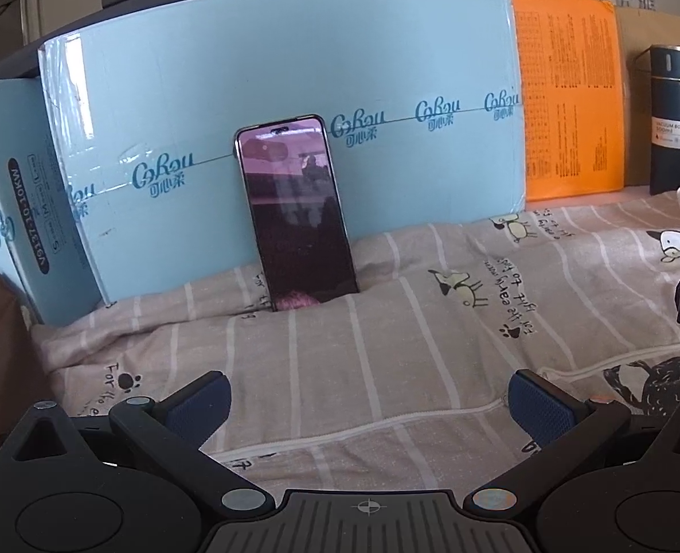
**Pixel (464, 478) is how far from the camera? Roughly is fine. Tell me briefly.**
Estimated at 18 centimeters.

**What's the range from the camera to pixel (476, 170)? Roughly is fine. Tell me briefly.**
Depth: 43 centimeters.

**Any idea how far pixel (120, 236) is from pixel (154, 82)? Roughly is fine. Tell me briefly.**
Close to 13 centimeters.

**So how far is pixel (476, 170) from pixel (182, 339)? Roughly is fine. Tell me briefly.**
Just about 34 centimeters.

**Estimate the distance from the camera to pixel (182, 339). Roughly is fine. Answer in a sentence.**
Its depth is about 32 centimeters.

